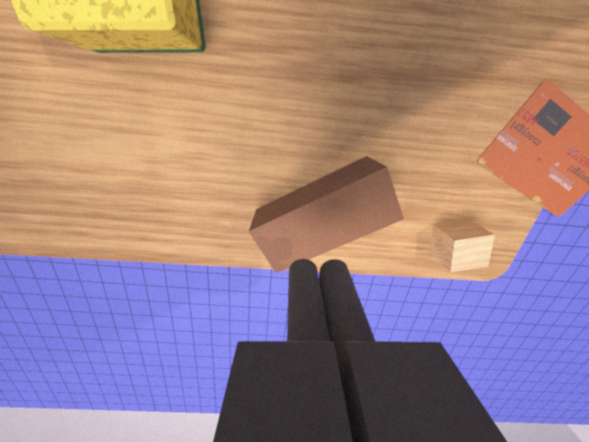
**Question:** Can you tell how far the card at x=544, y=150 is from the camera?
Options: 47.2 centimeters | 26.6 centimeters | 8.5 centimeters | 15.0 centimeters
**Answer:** 15.0 centimeters

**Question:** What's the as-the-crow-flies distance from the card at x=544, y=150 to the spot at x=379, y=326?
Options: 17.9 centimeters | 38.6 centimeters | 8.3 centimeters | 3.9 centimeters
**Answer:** 17.9 centimeters

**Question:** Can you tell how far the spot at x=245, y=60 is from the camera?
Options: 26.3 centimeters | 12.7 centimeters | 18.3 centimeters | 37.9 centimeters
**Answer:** 12.7 centimeters

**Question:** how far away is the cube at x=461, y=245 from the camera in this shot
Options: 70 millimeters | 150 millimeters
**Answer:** 150 millimeters

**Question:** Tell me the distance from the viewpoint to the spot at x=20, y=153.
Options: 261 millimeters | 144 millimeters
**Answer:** 144 millimeters

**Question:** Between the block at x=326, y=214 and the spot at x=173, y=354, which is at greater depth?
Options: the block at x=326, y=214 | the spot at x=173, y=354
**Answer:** the spot at x=173, y=354

